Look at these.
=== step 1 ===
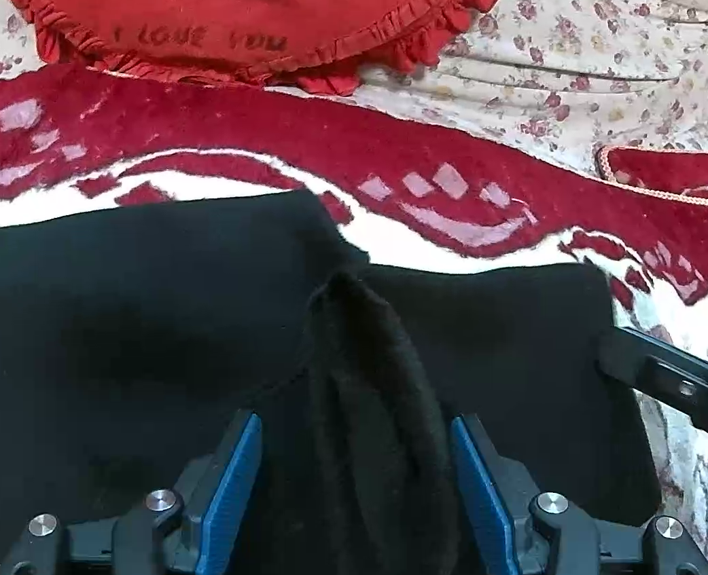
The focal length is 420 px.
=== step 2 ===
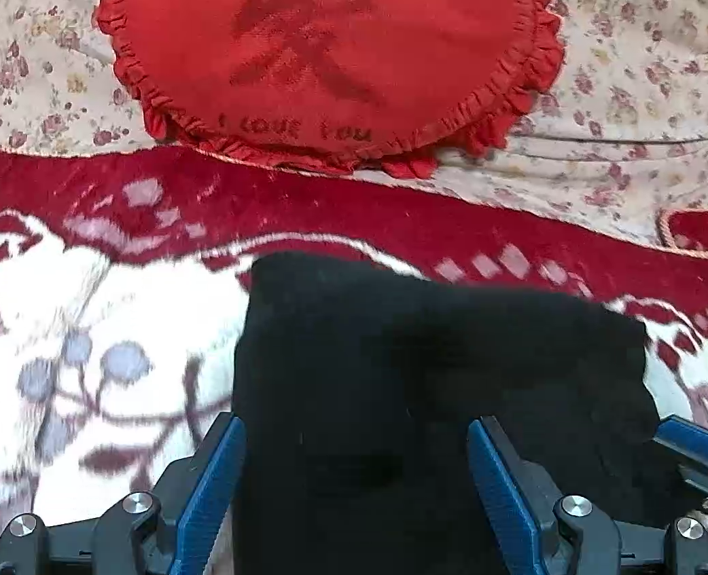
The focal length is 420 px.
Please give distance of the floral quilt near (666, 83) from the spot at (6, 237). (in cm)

75.1 cm

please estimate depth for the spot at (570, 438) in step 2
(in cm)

15.7 cm

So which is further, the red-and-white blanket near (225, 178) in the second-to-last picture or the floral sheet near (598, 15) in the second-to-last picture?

The floral sheet

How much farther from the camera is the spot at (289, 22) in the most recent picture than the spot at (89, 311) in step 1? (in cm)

16.0 cm

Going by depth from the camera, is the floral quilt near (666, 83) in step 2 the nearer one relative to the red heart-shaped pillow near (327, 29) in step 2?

No

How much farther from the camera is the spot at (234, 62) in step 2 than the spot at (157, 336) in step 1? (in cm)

17.2 cm

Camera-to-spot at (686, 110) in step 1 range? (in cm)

46.8 cm

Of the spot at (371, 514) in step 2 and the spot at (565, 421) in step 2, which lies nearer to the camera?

The spot at (371, 514) in step 2

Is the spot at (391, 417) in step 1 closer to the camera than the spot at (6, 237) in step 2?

Yes

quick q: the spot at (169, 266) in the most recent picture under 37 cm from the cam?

Yes

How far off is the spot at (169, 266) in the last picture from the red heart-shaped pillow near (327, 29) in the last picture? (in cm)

21.2 cm

